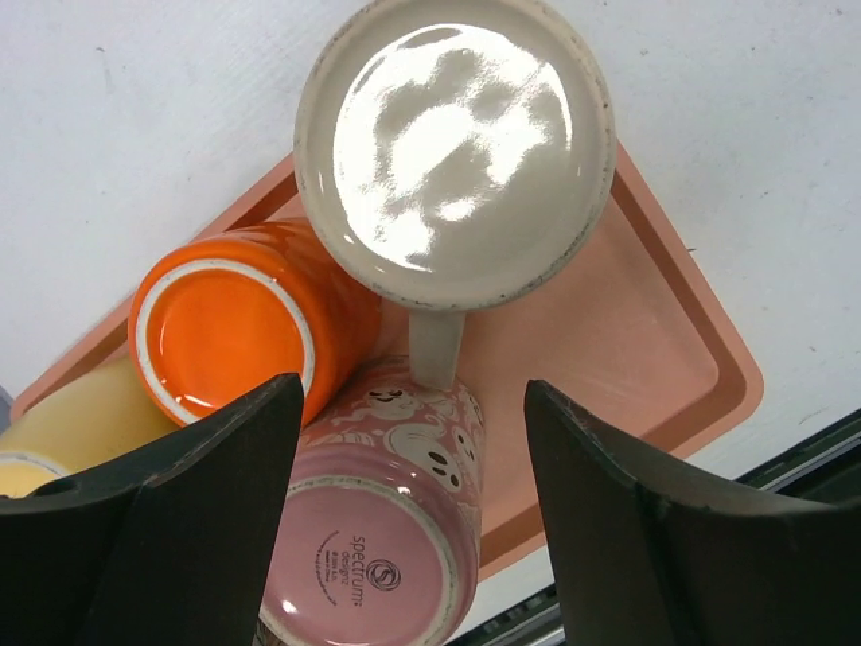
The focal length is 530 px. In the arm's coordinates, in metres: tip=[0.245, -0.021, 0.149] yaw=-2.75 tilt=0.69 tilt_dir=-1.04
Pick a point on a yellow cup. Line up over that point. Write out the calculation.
Yellow cup: at (102, 416)
Where the gripper would land: (427, 357)
Offset right in the picture ≈ -0.140 m
Offset up in the picture ≈ -0.034 m
Picture right, in the arm's axes = (cos(yaw), sin(yaw)) = (cos(-2.75), sin(-2.75)) = (-0.924, -0.382)
Picture up, in the arm's axes = (-sin(yaw), cos(yaw)) = (0.382, -0.924)
Move = offset right × picture right + offset up × picture up = -0.140 × (-0.924, -0.382) + (-0.034) × (0.382, -0.924) = (0.116, 0.085) m
Goal = tip + move = (0.245, -0.021) + (0.116, 0.085) = (0.361, 0.064) m
Length of the move = √(0.116² + 0.085²) = 0.144 m
Lined up before moving (within 0.02 m)? 0.144 ≥ 0.02, so no
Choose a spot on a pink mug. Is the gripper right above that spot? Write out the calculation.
Pink mug: at (374, 565)
Where the gripper would land: (427, 357)
Offset right in the picture ≈ -0.014 m
Offset up in the picture ≈ -0.066 m
Picture right, in the arm's axes = (cos(yaw), sin(yaw)) = (cos(-2.75), sin(-2.75)) = (-0.924, -0.382)
Picture up, in the arm's axes = (-sin(yaw), cos(yaw)) = (0.382, -0.924)
Move = offset right × picture right + offset up × picture up = -0.014 × (-0.924, -0.382) + (-0.066) × (0.382, -0.924) = (-0.012, 0.066) m
Goal = tip + move = (0.245, -0.021) + (-0.012, 0.066) = (0.233, 0.045) m
Length of the move = √((-0.012)² + 0.066²) = 0.067 m
Lined up (within 0.02 m)? 0.067 ≥ 0.02, so no
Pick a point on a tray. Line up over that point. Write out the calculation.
Tray: at (628, 330)
Where the gripper would land: (427, 357)
Offset right in the picture ≈ 0.089 m
Offset up in the picture ≈ -0.007 m (measured in the arm's xy plane; from this camera angle, the point appears above the landing spot)
Picture right, in the arm's axes = (cos(yaw), sin(yaw)) = (cos(-2.75), sin(-2.75)) = (-0.924, -0.382)
Picture up, in the arm's axes = (-sin(yaw), cos(yaw)) = (0.382, -0.924)
Move = offset right × picture right + offset up × picture up = 0.089 × (-0.924, -0.382) + (-0.007) × (0.382, -0.924) = (-0.085, -0.028) m
Goal = tip + move = (0.245, -0.021) + (-0.085, -0.028) = (0.160, -0.049) m
Length of the move = √((-0.085)² + (-0.028)²) = 0.089 m
Lined up before moving (within 0.02 m)? 0.089 ≥ 0.02, so no
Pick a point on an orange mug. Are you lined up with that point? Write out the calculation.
Orange mug: at (252, 303)
Where the gripper would land: (427, 357)
Offset right in the picture ≈ -0.064 m
Offset up in the picture ≈ 0.017 m
Picture right, in the arm's axes = (cos(yaw), sin(yaw)) = (cos(-2.75), sin(-2.75)) = (-0.924, -0.382)
Picture up, in the arm's axes = (-sin(yaw), cos(yaw)) = (0.382, -0.924)
Move = offset right × picture right + offset up × picture up = -0.064 × (-0.924, -0.382) + 0.017 × (0.382, -0.924) = (0.066, 0.009) m
Goal = tip + move = (0.245, -0.021) + (0.066, 0.009) = (0.311, -0.012) m
Length of the move = √(0.066² + 0.009²) = 0.067 m
Lined up (within 0.02 m)? 0.067 ≥ 0.02, so no
